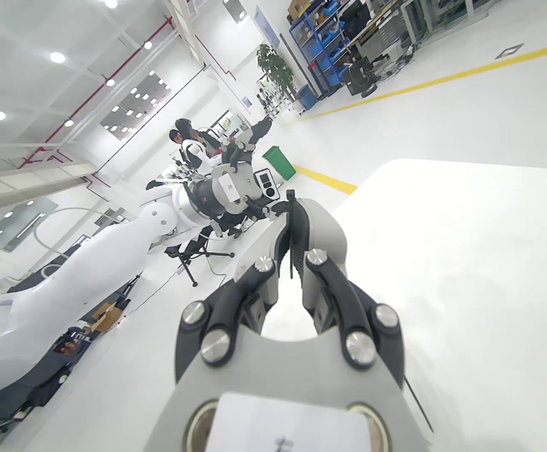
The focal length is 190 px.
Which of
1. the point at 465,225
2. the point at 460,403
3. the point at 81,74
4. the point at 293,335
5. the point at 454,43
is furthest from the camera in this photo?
the point at 81,74

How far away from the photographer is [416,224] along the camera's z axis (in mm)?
325

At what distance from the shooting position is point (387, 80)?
2.980 metres

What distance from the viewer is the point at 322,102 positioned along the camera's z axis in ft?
15.989

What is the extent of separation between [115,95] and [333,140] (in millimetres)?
6086

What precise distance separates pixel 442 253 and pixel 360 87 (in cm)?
382.6

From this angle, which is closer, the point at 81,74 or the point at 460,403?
the point at 460,403

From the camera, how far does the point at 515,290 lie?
0.201 metres

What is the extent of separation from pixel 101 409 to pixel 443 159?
3.668 meters

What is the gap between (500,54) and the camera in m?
1.608

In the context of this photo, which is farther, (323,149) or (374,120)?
(323,149)

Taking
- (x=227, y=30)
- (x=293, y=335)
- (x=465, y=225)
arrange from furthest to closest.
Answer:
1. (x=227, y=30)
2. (x=293, y=335)
3. (x=465, y=225)

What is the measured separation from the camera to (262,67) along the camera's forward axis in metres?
5.123

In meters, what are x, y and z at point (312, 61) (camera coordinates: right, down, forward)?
(0.520, -3.500, 4.447)

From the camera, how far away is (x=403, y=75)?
104.82 inches

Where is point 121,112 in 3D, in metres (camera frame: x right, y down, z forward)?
(-4.763, -2.778, 5.384)

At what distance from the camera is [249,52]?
5.596m

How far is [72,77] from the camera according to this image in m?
4.104

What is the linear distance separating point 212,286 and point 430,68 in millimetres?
3624

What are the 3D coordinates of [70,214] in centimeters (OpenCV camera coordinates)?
(-571.2, 8.5, 495.6)

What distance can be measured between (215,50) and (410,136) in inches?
254.35

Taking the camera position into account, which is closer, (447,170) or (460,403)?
(460,403)

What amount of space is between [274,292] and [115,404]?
288.3 cm
